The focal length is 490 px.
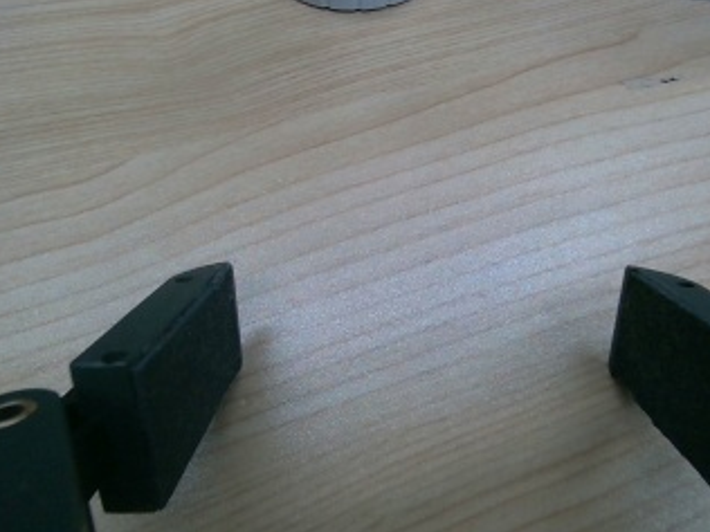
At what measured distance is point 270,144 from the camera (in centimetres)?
15.0

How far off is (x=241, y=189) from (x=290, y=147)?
0.021 meters

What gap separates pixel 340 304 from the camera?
13.6 centimetres

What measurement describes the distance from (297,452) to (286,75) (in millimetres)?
118

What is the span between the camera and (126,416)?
0.208ft

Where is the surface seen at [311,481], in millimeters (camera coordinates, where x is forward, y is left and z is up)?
(115, 10, -51)

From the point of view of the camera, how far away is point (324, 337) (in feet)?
0.428

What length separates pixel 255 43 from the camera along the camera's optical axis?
0.164 meters

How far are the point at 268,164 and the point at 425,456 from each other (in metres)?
0.093

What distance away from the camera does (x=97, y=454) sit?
0.217ft

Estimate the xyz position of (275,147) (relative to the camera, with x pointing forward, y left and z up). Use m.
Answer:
(0.150, 0.024, 0.036)

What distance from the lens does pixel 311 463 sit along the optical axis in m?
0.116

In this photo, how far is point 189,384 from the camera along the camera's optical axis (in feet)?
0.246

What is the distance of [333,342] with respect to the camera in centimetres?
13.1

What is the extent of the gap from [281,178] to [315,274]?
32 millimetres

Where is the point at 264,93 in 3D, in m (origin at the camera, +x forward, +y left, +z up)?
(0.158, 0.029, 0.055)
